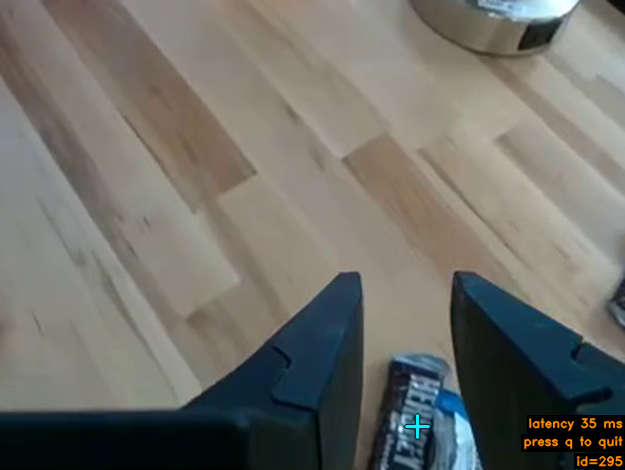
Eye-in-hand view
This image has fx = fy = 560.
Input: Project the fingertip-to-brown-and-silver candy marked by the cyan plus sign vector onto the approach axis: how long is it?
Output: 4.2 inches
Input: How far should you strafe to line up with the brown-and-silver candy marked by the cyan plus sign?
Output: right: 0.6 inches
